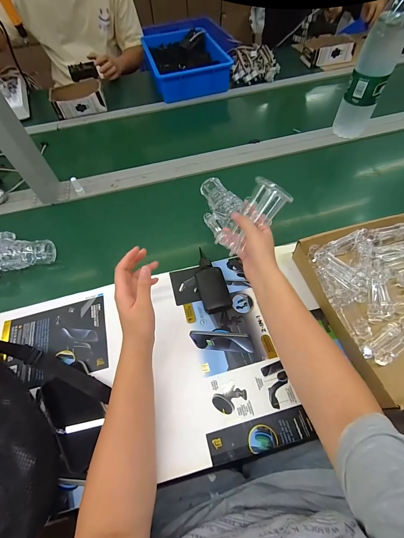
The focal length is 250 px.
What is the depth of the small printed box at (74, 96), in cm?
90.6
